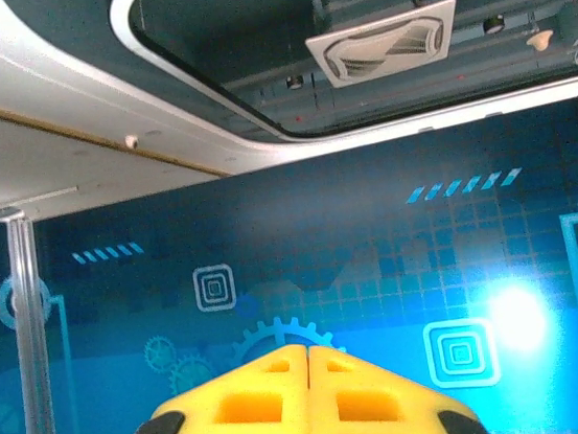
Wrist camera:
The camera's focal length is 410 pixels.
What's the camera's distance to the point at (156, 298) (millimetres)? 895 millimetres
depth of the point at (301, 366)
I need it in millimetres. 80 millimetres
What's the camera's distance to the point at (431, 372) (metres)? 0.712 metres
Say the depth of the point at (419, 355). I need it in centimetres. 71.9 centimetres
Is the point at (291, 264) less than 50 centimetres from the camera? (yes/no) no
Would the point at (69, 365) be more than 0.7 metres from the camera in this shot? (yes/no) yes
